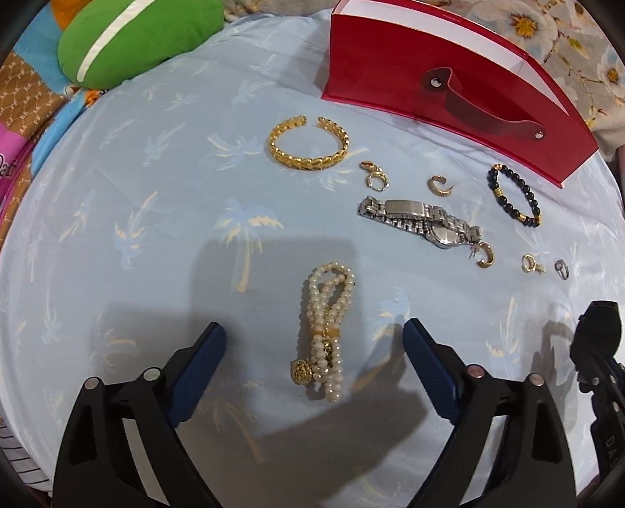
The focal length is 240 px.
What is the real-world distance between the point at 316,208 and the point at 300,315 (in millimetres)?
65

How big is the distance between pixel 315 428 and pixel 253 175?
0.16 m

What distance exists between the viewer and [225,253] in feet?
0.44

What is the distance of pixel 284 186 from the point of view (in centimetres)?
15.3

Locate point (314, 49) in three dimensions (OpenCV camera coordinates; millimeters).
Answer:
(3, -285, 253)

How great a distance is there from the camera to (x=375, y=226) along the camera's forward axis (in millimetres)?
143

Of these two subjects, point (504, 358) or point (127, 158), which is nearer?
point (504, 358)

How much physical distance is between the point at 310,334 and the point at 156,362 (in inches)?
3.51

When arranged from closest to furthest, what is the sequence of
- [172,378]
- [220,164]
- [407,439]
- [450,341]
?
1. [172,378]
2. [407,439]
3. [450,341]
4. [220,164]

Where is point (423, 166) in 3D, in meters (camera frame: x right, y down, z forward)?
(0.085, -0.067, 0.165)

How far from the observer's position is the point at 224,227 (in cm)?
14.0

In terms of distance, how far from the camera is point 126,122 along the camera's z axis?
0.20 meters

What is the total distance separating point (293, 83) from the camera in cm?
21.4

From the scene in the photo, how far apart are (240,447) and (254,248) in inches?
4.34

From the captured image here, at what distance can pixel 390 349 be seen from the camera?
115mm

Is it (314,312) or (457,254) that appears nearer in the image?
(314,312)

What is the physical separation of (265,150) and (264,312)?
4.59 inches

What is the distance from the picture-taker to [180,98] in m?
0.20

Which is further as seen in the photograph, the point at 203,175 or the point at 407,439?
the point at 203,175

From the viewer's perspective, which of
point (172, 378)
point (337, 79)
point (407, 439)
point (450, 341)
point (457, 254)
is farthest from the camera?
point (337, 79)

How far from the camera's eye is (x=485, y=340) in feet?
0.38

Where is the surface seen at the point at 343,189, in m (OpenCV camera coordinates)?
(0.020, -0.042, 0.153)

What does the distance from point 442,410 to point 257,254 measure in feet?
0.38
